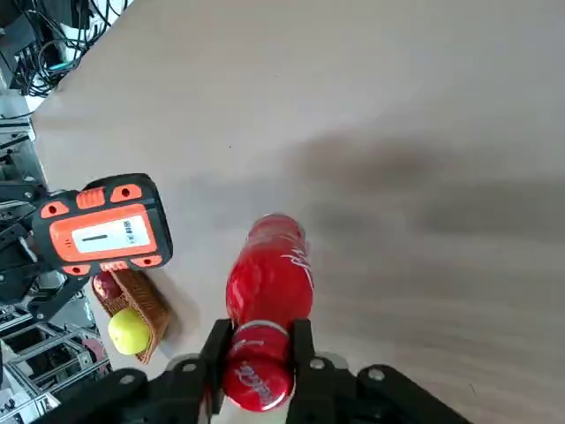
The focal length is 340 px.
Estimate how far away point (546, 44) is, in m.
0.273
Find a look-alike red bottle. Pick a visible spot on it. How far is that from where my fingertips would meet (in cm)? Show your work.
Where the fingertips would meet: at (264, 333), depth ≈ 15.6 cm
Look-alike red bottle: at (269, 291), depth ≈ 16.6 cm
Forward = object depth - fingertip depth = 16.6 - 15.6 = 1.0 cm
Right of the fingertips ≈ 0.2 cm
Down from the fingertips ≈ -1.7 cm
Straight-line distance = √(forward² + right² + down²) = √(1.0² + 0.2² + (-1.7)²) = 2.0 cm
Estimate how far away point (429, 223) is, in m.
0.371
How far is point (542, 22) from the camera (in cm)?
27.1
